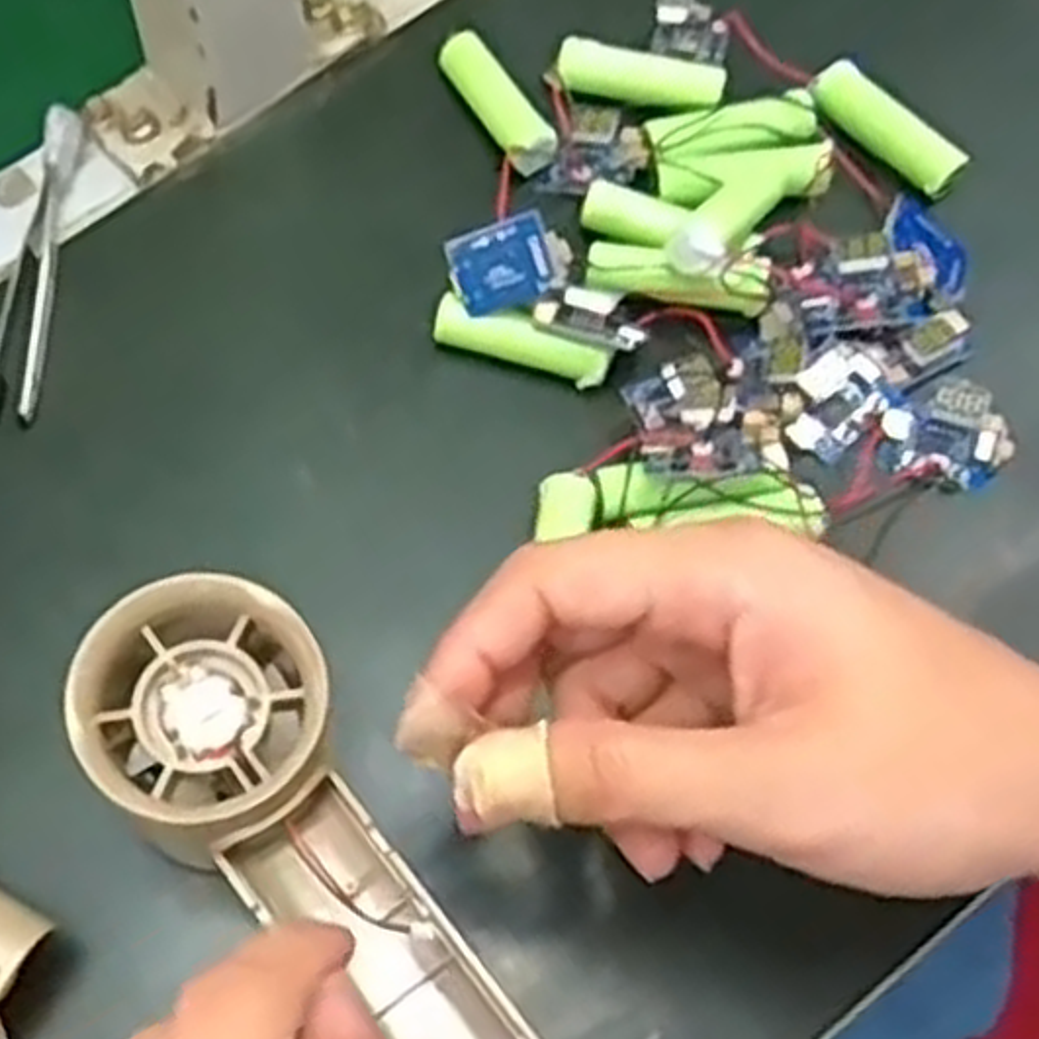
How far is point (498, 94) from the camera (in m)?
0.398
